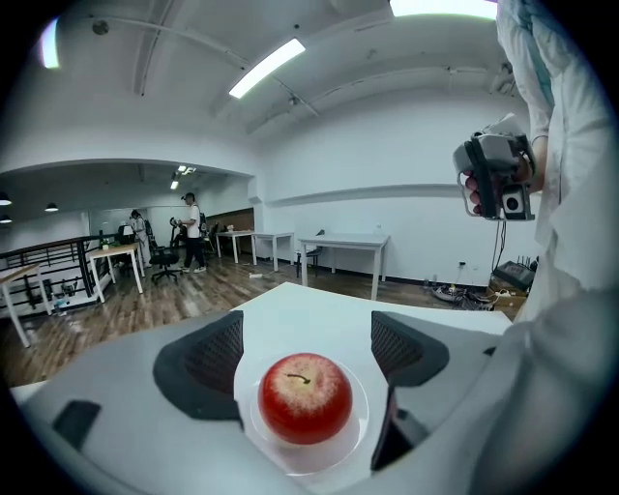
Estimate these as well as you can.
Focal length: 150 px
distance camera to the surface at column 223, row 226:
162.7 inches.
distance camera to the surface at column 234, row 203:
165.6 inches.
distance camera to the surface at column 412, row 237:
76.5 inches.
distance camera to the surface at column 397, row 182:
73.4 inches.
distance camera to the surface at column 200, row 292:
70.6 inches.
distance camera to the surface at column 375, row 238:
66.6 inches.
